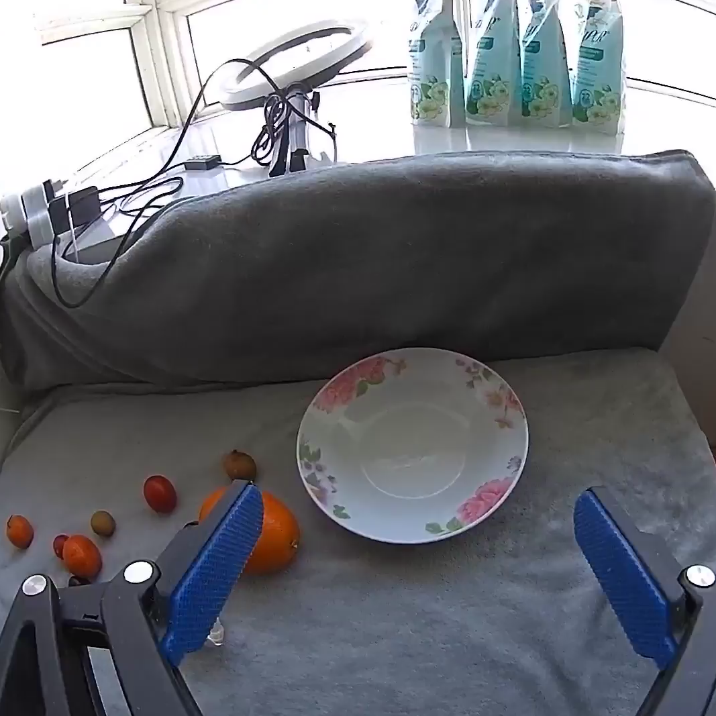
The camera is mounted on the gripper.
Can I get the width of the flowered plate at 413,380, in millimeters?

180 mm

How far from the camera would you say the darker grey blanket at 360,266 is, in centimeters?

31.9 cm

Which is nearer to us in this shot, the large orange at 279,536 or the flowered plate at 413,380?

The large orange

